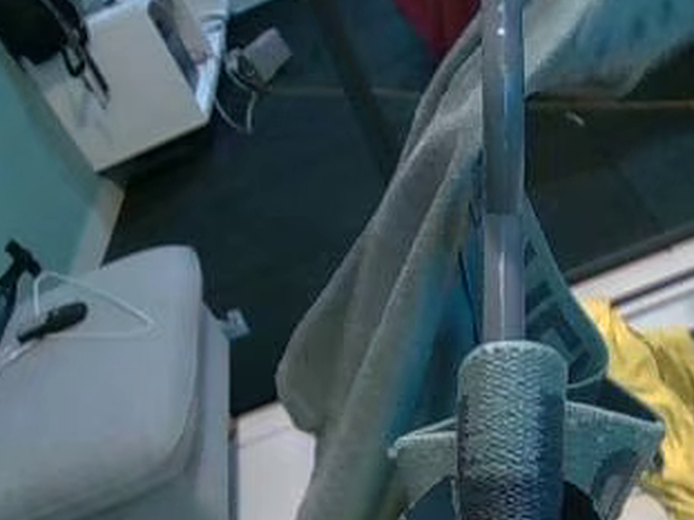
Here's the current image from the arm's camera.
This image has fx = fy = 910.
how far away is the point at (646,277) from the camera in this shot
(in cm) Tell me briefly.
About 124.5 centimeters from the camera.
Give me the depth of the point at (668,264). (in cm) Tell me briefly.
Around 125.2 centimeters.
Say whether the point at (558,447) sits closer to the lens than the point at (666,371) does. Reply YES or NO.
YES
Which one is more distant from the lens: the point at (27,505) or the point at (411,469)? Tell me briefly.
Farther: the point at (27,505)
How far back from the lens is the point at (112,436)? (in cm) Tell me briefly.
About 96.7 centimeters from the camera.
